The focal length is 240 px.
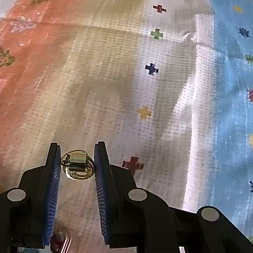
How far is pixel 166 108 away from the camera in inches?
9.86

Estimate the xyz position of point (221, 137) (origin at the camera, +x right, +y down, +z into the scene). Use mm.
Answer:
(105, 14, 243)

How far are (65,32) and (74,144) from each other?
15.8 cm

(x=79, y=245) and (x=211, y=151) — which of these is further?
(x=211, y=151)

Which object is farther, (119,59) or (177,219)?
(119,59)

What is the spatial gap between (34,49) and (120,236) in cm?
26.9

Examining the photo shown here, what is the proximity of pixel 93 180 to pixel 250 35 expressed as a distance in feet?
1.016

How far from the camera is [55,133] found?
0.229m

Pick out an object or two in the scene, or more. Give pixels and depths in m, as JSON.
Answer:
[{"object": "green stone", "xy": [77, 165], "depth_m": 0.120}]

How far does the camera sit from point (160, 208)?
0.253 feet

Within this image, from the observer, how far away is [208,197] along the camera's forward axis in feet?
0.697

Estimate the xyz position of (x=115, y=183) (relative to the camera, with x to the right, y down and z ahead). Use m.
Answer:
(-0.004, 0.022, 0.090)

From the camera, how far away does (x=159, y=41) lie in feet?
0.943

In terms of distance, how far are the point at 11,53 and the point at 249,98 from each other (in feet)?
1.021

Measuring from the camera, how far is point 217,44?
11.57 inches

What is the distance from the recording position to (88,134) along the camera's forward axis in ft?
0.763

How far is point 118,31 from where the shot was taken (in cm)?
29.0

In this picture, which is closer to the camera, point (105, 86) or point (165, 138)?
point (165, 138)
